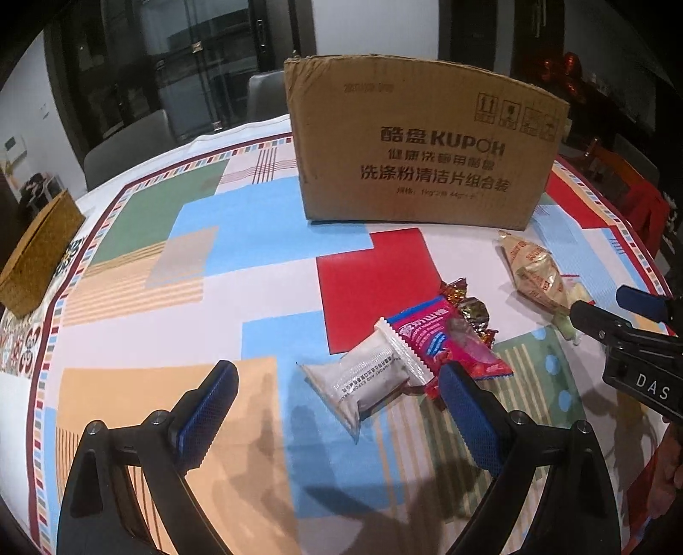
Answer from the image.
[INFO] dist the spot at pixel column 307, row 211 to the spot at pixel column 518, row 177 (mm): 198
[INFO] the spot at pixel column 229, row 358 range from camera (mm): 170
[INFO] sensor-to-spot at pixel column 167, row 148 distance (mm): 539
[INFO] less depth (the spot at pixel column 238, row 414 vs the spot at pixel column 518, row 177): spot at pixel column 238, row 414
